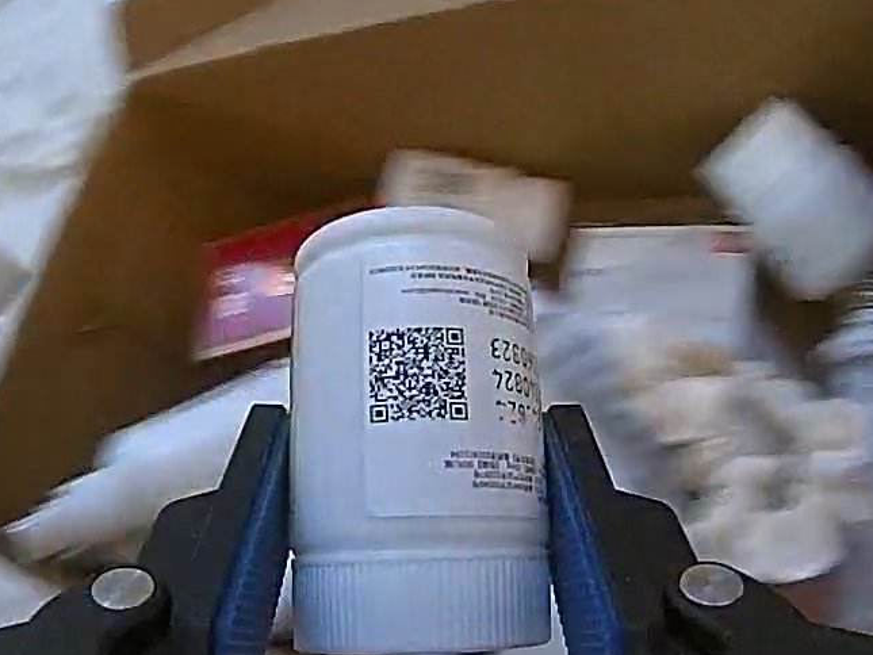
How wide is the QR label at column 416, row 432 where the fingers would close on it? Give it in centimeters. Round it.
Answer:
2 centimeters
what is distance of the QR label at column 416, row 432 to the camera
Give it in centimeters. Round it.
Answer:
10 centimeters
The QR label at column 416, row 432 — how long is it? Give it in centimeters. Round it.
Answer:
3 centimeters
